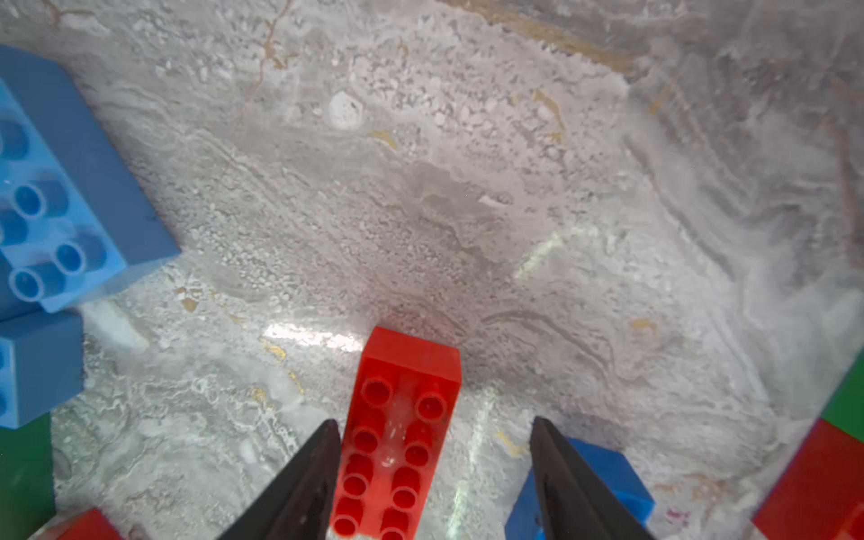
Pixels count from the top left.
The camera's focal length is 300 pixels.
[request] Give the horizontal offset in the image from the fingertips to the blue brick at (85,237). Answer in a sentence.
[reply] Centering the tool tip on the blue brick at (85,237) calls for a sideways translation of 9.8 centimetres to the left.
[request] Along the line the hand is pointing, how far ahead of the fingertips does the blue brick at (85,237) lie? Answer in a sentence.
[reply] In the pointing direction, the distance still to close between the jaws and the blue brick at (85,237) is 1.5 centimetres.
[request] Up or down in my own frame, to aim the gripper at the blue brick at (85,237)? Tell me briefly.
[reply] You'd move up.
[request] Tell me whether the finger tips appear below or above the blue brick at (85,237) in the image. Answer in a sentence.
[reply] In the image, the finger tips are below the blue brick at (85,237).
